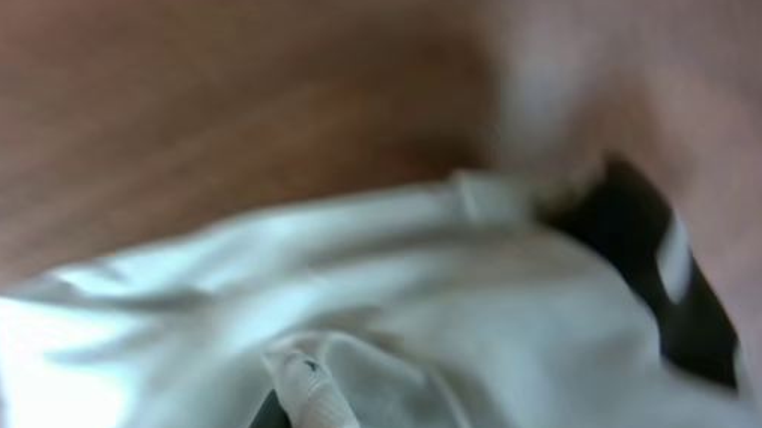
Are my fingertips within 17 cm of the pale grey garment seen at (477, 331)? yes
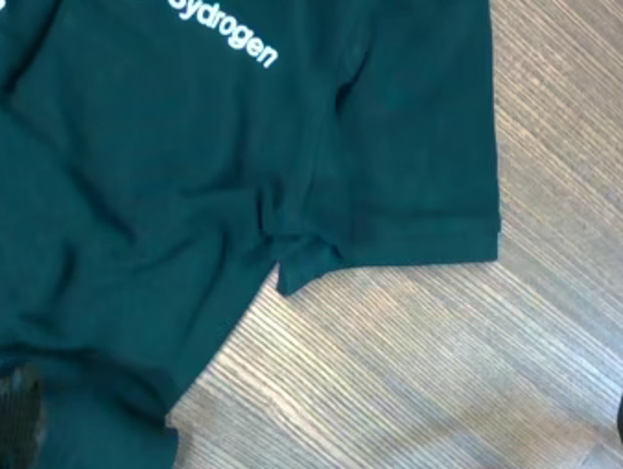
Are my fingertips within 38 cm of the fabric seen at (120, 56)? yes
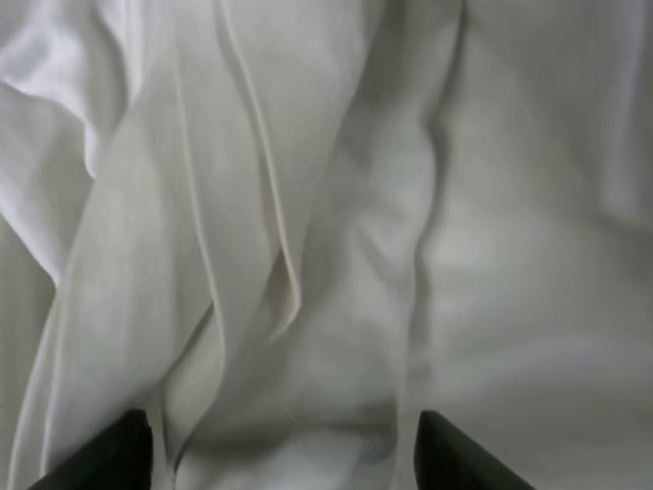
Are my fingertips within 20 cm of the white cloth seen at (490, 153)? yes
